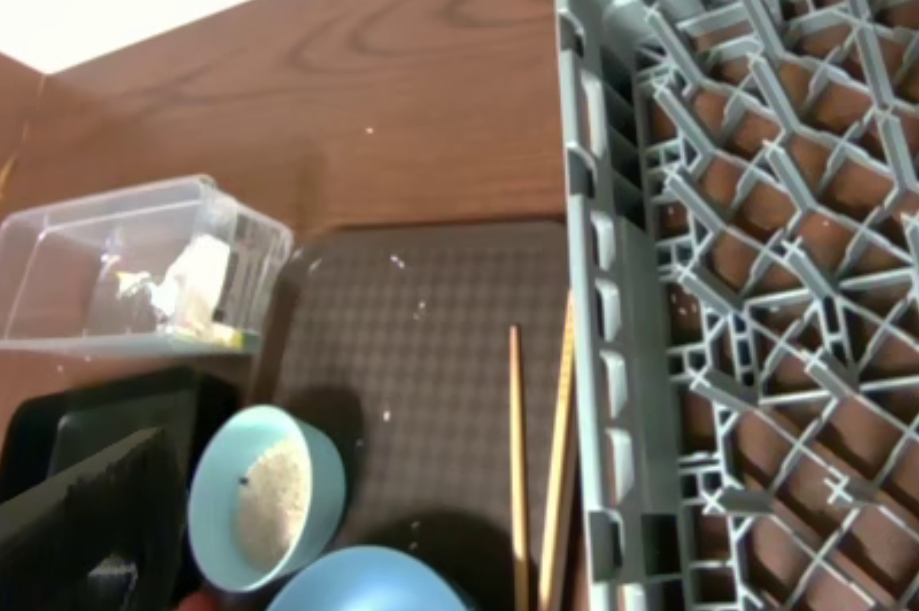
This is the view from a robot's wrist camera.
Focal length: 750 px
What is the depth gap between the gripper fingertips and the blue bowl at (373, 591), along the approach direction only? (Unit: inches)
10.1 in.

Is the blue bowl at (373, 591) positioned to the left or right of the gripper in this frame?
Left.

